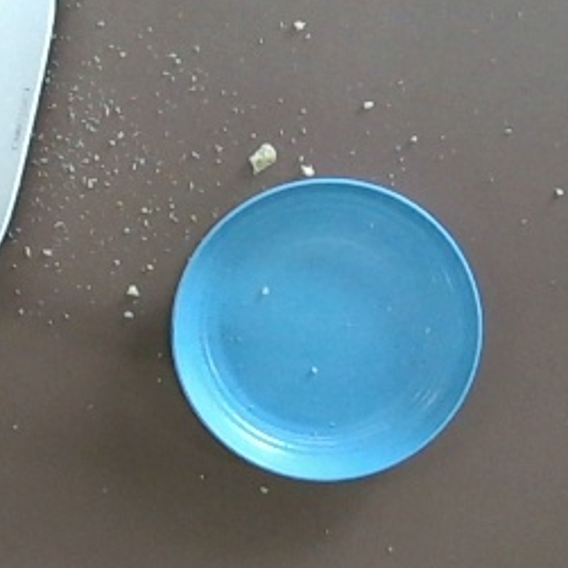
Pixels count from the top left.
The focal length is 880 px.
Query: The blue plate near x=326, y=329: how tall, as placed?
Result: 2.1 centimetres.
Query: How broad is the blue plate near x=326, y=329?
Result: 19.6 centimetres.
